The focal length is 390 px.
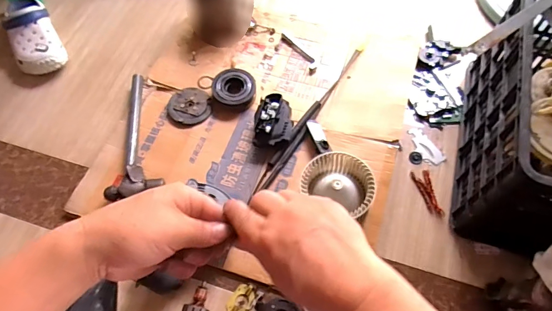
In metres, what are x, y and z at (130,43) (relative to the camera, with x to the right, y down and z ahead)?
(-0.403, -0.309, 1.070)

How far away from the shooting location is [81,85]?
1000mm

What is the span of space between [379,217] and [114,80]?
2.416 feet

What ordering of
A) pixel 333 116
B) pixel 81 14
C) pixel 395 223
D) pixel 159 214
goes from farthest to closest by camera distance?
pixel 81 14 → pixel 333 116 → pixel 395 223 → pixel 159 214

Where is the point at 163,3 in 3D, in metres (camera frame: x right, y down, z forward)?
(-0.332, -0.448, 1.143)

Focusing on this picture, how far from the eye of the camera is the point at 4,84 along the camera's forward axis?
1024mm

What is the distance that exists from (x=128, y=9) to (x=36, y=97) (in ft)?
1.20

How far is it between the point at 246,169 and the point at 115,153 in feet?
0.99

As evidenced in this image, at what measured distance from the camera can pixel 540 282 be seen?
0.61 m

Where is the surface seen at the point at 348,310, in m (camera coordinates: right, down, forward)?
(0.051, 0.109, 0.273)

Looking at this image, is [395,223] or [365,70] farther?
[365,70]

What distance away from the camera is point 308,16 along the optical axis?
43.00 inches

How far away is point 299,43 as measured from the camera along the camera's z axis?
1.04 meters

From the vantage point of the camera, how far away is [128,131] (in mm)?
893

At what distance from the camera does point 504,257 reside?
2.462 feet

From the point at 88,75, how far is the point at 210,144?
1.331 feet

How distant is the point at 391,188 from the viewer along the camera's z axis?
33.10 inches

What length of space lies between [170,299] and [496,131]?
67.9 centimetres

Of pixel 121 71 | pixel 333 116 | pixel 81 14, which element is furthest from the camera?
pixel 81 14

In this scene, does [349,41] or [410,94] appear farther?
[349,41]

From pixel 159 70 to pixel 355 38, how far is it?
1.724 feet

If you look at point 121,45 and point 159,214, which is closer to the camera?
point 159,214

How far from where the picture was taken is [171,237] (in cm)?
30.5
